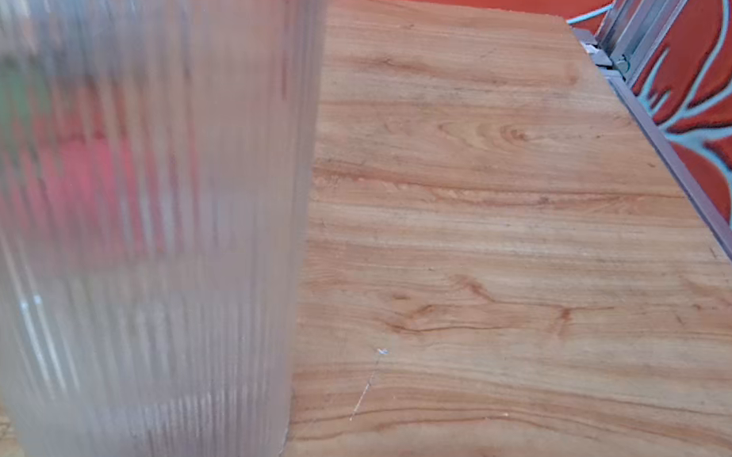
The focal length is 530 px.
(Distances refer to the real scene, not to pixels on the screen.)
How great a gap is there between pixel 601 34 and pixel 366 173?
31.0 centimetres

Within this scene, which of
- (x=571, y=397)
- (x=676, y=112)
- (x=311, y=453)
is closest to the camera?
(x=311, y=453)

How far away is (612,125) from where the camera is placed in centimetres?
36.8

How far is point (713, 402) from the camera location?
0.769ft

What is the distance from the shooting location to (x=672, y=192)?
0.33 meters

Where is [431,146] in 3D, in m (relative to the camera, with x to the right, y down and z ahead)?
(0.034, -0.042, 0.314)

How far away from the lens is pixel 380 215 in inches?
10.50

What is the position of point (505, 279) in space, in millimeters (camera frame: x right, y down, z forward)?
(61, 23, 255)

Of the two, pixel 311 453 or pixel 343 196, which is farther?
pixel 343 196

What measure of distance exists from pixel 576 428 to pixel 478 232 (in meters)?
0.10

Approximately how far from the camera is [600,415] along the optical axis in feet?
0.71

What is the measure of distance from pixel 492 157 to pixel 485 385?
143 millimetres

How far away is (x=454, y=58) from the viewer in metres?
0.39

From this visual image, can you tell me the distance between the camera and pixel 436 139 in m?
0.32

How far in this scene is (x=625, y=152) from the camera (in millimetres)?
350

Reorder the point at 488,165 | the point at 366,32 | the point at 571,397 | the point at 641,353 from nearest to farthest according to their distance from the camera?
the point at 571,397
the point at 641,353
the point at 488,165
the point at 366,32

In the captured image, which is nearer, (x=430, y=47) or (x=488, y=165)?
(x=488, y=165)

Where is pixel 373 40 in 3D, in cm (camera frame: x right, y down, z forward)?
(0.2, -11.9, 38.5)

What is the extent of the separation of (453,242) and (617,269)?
80mm

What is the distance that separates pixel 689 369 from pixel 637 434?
4.6 centimetres

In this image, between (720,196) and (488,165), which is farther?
(720,196)

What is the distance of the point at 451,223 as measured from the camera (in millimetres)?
273

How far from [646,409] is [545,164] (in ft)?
0.47
